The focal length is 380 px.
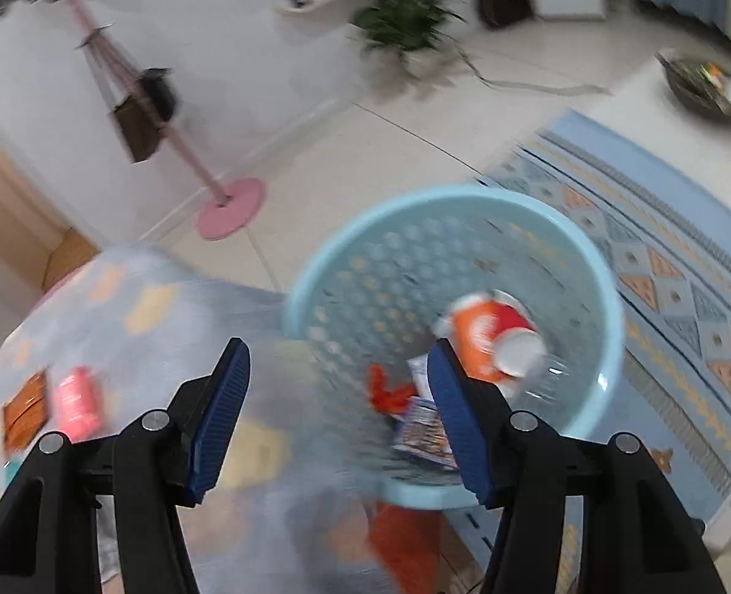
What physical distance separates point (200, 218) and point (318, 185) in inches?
24.26

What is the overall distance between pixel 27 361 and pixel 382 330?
1.438 feet

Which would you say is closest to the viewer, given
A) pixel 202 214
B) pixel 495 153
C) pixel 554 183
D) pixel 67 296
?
pixel 67 296

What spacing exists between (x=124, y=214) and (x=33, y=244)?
1.734 meters

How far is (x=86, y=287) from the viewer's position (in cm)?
31.6

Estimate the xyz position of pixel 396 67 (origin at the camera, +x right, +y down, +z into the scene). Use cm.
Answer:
(18.2, -121.4, 173.8)

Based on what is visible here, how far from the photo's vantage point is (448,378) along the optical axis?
0.101m

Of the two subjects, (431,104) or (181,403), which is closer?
(181,403)

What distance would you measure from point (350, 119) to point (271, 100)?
0.395 meters

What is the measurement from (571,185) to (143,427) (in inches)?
27.87

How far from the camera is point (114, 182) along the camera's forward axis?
1419 mm

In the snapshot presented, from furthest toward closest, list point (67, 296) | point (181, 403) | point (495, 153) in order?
point (495, 153), point (67, 296), point (181, 403)

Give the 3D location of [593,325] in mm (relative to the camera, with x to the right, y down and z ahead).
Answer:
(173, 26, 247)

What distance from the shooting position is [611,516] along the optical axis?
5.3 centimetres

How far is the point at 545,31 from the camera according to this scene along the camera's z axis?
1.593m

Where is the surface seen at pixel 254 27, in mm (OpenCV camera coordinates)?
(-477, -1174, 1287)

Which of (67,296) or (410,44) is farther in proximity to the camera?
(410,44)

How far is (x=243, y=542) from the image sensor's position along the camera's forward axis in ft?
0.489

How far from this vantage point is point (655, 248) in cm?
46.8

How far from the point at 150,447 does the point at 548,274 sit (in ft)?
1.092

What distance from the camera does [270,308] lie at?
0.968 ft

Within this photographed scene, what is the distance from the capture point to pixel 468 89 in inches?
59.11

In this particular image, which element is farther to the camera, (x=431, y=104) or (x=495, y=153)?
(x=431, y=104)
